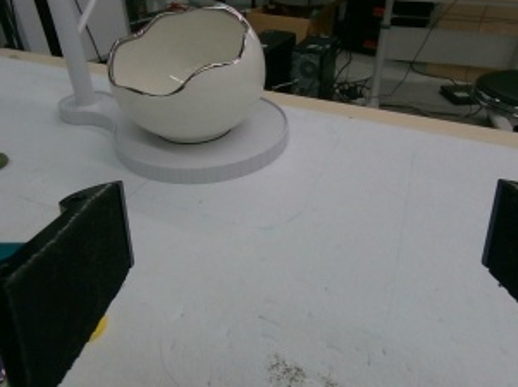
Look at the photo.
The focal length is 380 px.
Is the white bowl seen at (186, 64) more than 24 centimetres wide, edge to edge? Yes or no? No.
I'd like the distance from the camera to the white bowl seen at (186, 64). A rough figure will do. 37 centimetres.
